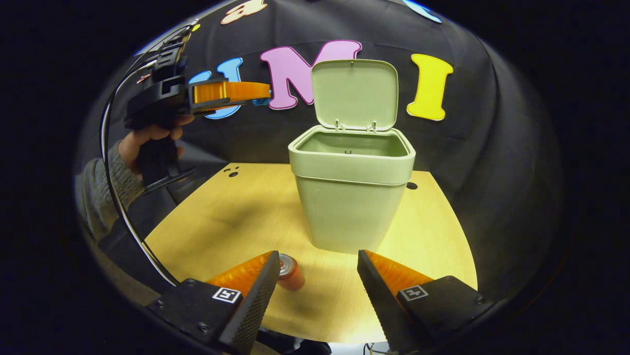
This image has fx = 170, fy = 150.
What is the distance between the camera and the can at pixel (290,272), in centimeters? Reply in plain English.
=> Seen from the camera, the can at pixel (290,272) lies at a depth of 21.4cm.
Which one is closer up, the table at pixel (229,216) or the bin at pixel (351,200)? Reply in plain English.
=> Comparing the table at pixel (229,216) with the bin at pixel (351,200), the nearer to the camera is the bin.
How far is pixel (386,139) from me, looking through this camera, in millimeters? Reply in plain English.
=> The range from the camera to pixel (386,139) is 346mm.
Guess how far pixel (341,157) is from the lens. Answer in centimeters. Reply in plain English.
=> The z-distance from the camera to pixel (341,157) is 21.2cm.
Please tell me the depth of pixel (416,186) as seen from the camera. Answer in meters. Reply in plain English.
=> The depth of pixel (416,186) is 0.549m.
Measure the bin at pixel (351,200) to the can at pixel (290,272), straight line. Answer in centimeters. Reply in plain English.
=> The estimated distance from the can at pixel (290,272) to the bin at pixel (351,200) is 16.1cm.
